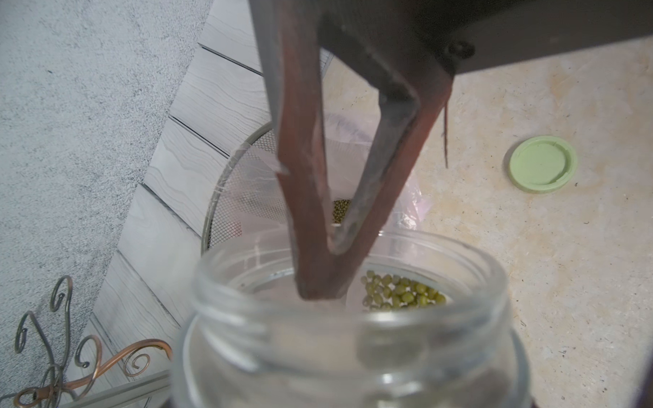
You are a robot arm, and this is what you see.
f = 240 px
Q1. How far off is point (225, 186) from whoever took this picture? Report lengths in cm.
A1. 28.8

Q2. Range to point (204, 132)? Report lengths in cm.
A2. 48.3

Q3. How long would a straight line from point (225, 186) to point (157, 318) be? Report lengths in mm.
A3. 398

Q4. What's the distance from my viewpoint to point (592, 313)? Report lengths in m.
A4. 0.285

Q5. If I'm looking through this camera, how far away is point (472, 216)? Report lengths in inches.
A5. 14.8

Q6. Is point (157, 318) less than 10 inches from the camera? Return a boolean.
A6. false

